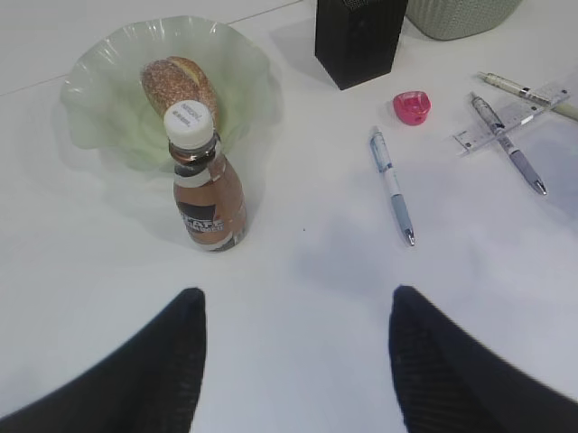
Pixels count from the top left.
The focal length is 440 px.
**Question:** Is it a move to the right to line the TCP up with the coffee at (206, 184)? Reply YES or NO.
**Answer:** NO.

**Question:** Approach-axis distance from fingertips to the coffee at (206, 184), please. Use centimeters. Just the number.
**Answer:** 22.0

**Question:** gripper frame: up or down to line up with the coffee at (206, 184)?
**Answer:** down

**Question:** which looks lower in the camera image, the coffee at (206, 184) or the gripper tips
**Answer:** The gripper tips.

